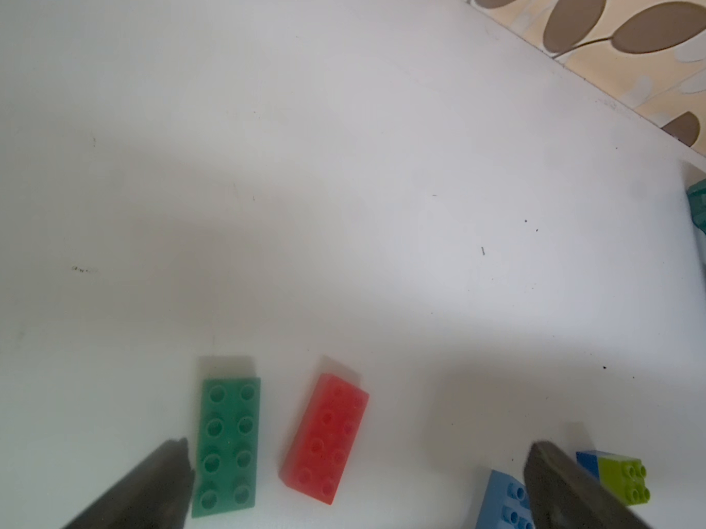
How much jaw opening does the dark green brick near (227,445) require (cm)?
3.1cm

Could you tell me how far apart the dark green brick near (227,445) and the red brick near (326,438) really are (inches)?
2.2in

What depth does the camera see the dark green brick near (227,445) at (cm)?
18.9cm

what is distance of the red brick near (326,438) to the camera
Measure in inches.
8.3in

